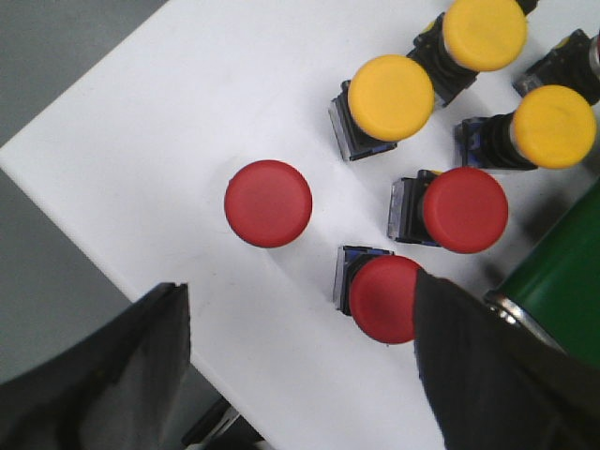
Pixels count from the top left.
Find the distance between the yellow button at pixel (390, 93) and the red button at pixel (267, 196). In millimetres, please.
They're about 71 mm apart.
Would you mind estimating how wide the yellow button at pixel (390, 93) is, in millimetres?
Close to 38 mm.
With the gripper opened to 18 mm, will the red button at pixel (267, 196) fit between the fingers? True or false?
false
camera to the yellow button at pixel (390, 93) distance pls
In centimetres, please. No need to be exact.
20 cm, roughly.
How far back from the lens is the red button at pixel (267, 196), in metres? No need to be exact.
The camera is 0.20 m from the red button at pixel (267, 196).
